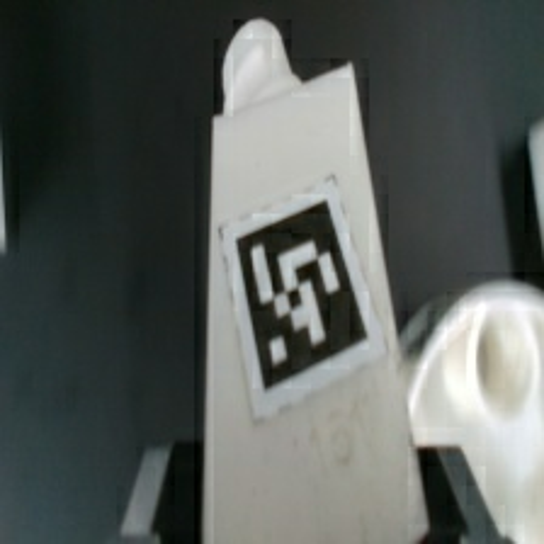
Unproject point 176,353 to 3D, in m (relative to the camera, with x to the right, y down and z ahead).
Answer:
(-0.044, 0.021, 0.171)

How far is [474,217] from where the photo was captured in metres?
0.191

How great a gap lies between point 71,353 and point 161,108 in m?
0.073

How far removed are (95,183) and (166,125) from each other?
3.5 cm

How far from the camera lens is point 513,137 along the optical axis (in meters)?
0.197

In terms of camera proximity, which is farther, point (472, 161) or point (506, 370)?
point (472, 161)

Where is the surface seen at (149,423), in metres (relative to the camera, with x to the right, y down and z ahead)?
(-0.055, 0.038, 0.167)

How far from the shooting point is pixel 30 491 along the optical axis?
0.524ft

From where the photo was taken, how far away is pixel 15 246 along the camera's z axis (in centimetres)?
16.8

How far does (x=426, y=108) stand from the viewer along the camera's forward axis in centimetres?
19.4

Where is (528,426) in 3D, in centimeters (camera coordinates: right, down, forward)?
(11.5, 4.1, 17.5)

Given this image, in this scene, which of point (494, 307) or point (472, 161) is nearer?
point (494, 307)

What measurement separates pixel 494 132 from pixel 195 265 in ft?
0.507

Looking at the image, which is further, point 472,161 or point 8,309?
point 472,161

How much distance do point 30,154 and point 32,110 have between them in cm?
1.2

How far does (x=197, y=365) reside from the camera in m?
0.171

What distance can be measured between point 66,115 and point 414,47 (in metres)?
0.169

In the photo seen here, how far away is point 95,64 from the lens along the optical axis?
0.179m

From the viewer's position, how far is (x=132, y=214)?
174mm

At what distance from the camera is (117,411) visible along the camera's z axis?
6.54 inches

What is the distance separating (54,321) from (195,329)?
0.197 ft
